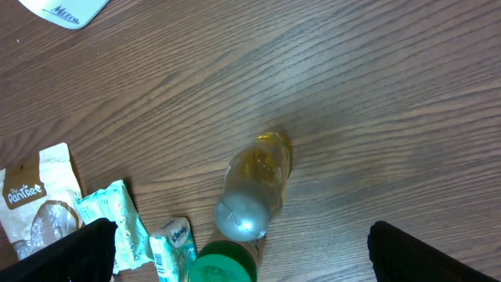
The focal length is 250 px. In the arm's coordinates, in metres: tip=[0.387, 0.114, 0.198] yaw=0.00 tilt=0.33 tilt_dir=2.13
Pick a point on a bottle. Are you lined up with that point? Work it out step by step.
Bottle: pixel (227, 262)
Where the gripper would land: (265, 186)
Gap right in the image ≈ -0.043 m
Gap up in the image ≈ -0.099 m
Image right, in the arm's axes = (cos(yaw), sin(yaw)) = (cos(0.00), sin(0.00)) = (1.000, 0.000)
Image up, in the arm's axes = (-sin(yaw), cos(yaw)) = (0.000, 1.000)
Move = gap right × image right + gap up × image up = -0.043 × (1.000, 0.000) + (-0.099) × (0.000, 1.000) = (-0.043, -0.099) m
Target = tip + move = (0.387, 0.114) + (-0.043, -0.099) = (0.344, 0.015) m
Length of the move = √((-0.043)² + (-0.099)²) = 0.108 m
Lined up (within 0.02 m)? 0.108 ≥ 0.02, so no
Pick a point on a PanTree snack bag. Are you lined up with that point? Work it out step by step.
PanTree snack bag: pixel (39, 183)
Where the gripper would land: (265, 186)
Gap right in the image ≈ -0.331 m
Gap up in the image ≈ -0.063 m
Image right, in the arm's axes = (cos(yaw), sin(yaw)) = (cos(0.00), sin(0.00)) = (1.000, 0.000)
Image up, in the arm's axes = (-sin(yaw), cos(yaw)) = (0.000, 1.000)
Move = gap right × image right + gap up × image up = -0.331 × (1.000, 0.000) + (-0.063) × (0.000, 1.000) = (-0.331, -0.063) m
Target = tip + move = (0.387, 0.114) + (-0.331, -0.063) = (0.056, 0.051) m
Length of the move = √((-0.331)² + (-0.063)²) = 0.337 m
Lined up (within 0.02 m)? 0.337 ≥ 0.02, so no
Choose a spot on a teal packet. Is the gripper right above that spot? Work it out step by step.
Teal packet: pixel (171, 240)
Where the gripper would land: (265, 186)
Gap right in the image ≈ -0.121 m
Gap up in the image ≈ -0.108 m
Image right, in the arm's axes = (cos(yaw), sin(yaw)) = (cos(0.00), sin(0.00)) = (1.000, 0.000)
Image up, in the arm's axes = (-sin(yaw), cos(yaw)) = (0.000, 1.000)
Move = gap right × image right + gap up × image up = -0.121 × (1.000, 0.000) + (-0.108) × (0.000, 1.000) = (-0.121, -0.108) m
Target = tip + move = (0.387, 0.114) + (-0.121, -0.108) = (0.266, 0.006) m
Length of the move = √((-0.121)² + (-0.108)²) = 0.162 m
Lined up (within 0.02 m)? 0.162 ≥ 0.02, so no
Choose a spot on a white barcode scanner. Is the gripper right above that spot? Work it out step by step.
White barcode scanner: pixel (70, 12)
Where the gripper would land: (265, 186)
Gap right in the image ≈ -0.249 m
Gap up in the image ≈ 0.153 m
Image right, in the arm's axes = (cos(yaw), sin(yaw)) = (cos(0.00), sin(0.00)) = (1.000, 0.000)
Image up, in the arm's axes = (-sin(yaw), cos(yaw)) = (0.000, 1.000)
Move = gap right × image right + gap up × image up = -0.249 × (1.000, 0.000) + 0.153 × (0.000, 1.000) = (-0.249, 0.153) m
Target = tip + move = (0.387, 0.114) + (-0.249, 0.153) = (0.138, 0.267) m
Length of the move = √((-0.249)² + 0.153²) = 0.292 m
Lined up (within 0.02 m)? 0.292 ≥ 0.02, so no
